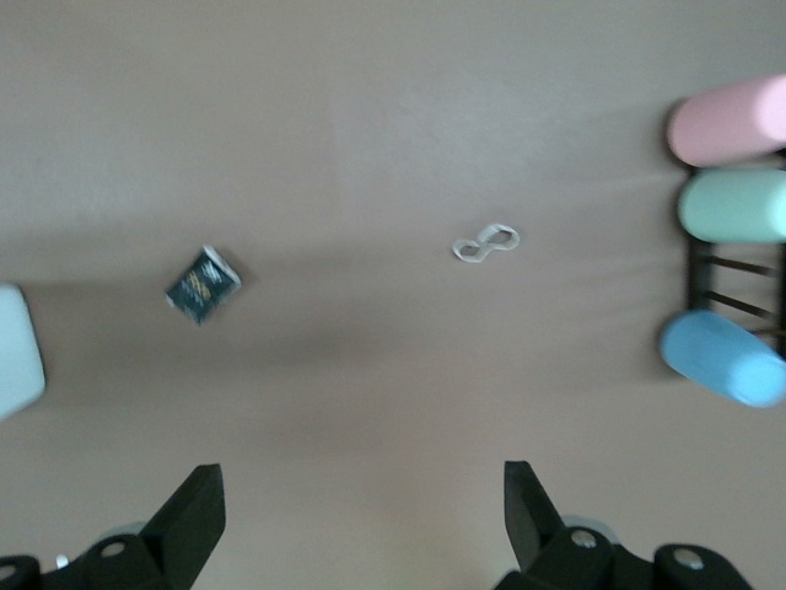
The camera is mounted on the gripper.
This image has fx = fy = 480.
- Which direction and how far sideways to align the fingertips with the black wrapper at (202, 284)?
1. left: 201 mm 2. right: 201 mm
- 1.
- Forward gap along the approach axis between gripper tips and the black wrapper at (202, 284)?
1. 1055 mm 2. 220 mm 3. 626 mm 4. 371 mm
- 4.
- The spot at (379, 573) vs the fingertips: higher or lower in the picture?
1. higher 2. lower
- 2.
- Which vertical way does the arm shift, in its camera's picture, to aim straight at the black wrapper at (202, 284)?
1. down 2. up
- 2.
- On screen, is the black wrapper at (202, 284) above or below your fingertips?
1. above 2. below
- 1.
